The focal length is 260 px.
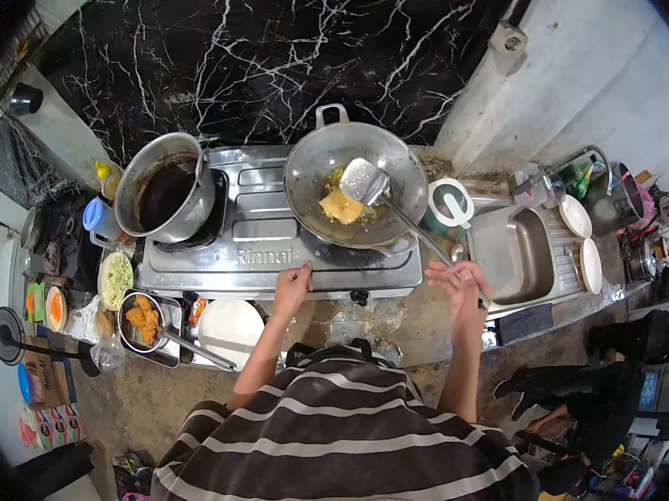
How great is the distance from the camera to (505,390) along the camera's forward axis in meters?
1.321

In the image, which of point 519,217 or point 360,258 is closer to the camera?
point 360,258

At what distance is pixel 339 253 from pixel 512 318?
0.577 meters

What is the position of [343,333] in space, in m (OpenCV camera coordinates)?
(0.022, 0.210, 0.628)

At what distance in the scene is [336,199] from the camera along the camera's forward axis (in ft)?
1.789

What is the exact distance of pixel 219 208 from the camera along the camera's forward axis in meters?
0.574

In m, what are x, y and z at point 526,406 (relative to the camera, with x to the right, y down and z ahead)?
(1.410, 1.164, 1.232)

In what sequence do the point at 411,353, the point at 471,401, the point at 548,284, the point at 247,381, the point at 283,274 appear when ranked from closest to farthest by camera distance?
the point at 471,401, the point at 247,381, the point at 283,274, the point at 411,353, the point at 548,284

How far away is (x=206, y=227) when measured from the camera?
0.561 m

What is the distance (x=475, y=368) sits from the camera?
31.3 cm

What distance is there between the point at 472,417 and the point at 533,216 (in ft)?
2.825

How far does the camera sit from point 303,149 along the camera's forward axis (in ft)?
1.718

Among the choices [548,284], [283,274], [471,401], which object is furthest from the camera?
[548,284]

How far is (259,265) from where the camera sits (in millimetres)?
545

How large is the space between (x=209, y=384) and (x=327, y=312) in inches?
48.65

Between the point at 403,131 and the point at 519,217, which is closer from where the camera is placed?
the point at 403,131

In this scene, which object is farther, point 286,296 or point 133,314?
point 133,314

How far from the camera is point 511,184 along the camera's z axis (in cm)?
72.0

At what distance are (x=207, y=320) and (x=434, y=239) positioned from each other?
0.680m

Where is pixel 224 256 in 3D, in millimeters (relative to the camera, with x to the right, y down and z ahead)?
(-250, 14, 548)

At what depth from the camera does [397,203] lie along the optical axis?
541 mm

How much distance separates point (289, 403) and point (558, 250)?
1.003 metres

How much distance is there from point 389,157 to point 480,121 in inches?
11.80
